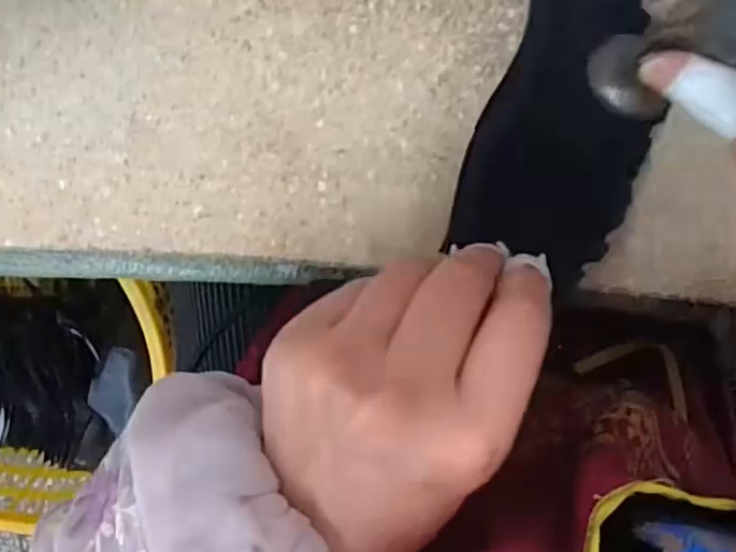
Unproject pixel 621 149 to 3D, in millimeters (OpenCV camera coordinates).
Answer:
(95, -49, 235)

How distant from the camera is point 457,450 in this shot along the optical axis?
15.7 centimetres

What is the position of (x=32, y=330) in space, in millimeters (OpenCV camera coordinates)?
(-475, 69, 850)

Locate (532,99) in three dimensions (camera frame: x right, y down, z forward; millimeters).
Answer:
(65, -71, 251)

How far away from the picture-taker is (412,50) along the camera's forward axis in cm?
26.1

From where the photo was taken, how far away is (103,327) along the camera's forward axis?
80.9 cm

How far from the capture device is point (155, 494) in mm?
181

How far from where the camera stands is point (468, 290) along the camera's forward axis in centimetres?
18.6

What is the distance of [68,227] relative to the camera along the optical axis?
0.270 m

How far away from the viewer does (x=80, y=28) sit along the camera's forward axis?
0.838 feet

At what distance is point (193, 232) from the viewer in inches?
10.65

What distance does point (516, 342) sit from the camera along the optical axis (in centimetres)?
17.4
